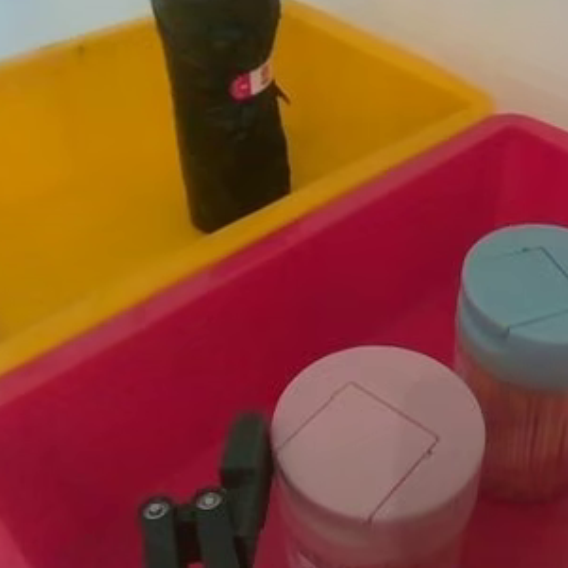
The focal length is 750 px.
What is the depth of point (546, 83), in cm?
37.6
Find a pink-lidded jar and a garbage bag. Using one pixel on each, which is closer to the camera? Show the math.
Pink-lidded jar: pixel (378, 421), depth: about 16.9 cm
Garbage bag: pixel (216, 19), depth: about 27.8 cm
Depths: 16.9 < 27.8
Closer: pink-lidded jar
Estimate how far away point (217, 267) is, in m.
0.235
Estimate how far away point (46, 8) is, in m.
0.546
